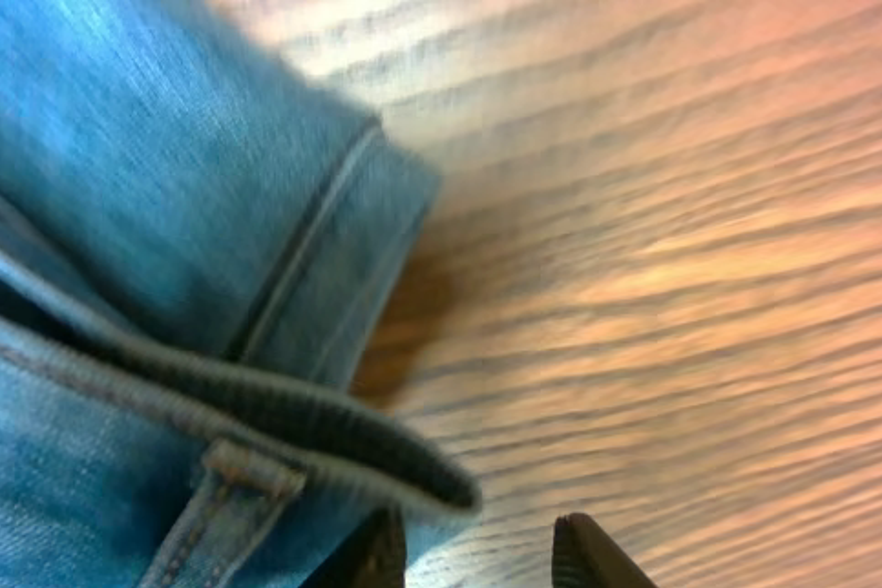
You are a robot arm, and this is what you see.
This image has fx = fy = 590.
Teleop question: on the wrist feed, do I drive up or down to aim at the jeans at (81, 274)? up
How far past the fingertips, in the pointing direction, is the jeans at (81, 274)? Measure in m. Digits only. 0.050
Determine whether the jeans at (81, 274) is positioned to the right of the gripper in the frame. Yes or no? no
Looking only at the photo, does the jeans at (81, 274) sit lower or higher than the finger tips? higher
